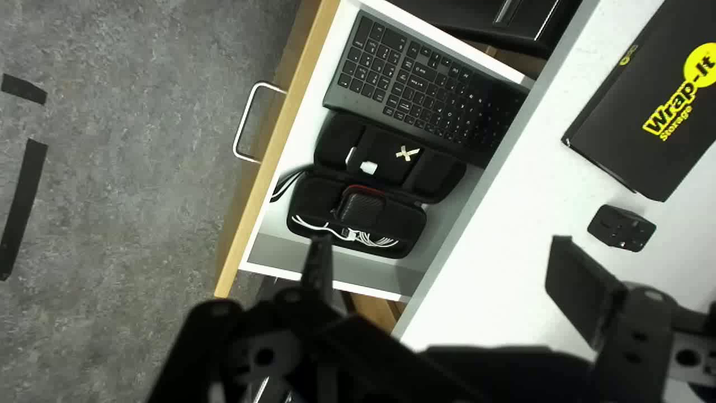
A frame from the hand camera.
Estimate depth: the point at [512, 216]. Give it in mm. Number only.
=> 582
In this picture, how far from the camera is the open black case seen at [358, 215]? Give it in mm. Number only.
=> 635
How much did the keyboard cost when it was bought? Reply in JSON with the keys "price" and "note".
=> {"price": null, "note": "The photo can't show what the keyboard cost."}
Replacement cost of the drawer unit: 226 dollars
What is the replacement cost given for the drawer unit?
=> 226 dollars
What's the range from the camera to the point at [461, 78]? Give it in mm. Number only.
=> 609
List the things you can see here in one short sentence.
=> There is an open drawer, a keyboard, an open zip case with cables, a Wrap-It Storage box, a small black object and black gripper parts.
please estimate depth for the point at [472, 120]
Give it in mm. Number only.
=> 640
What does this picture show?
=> It shows a view from above of an open white drawer with a wooden front, holding some electronics, beside a white surface and over a grey floor.
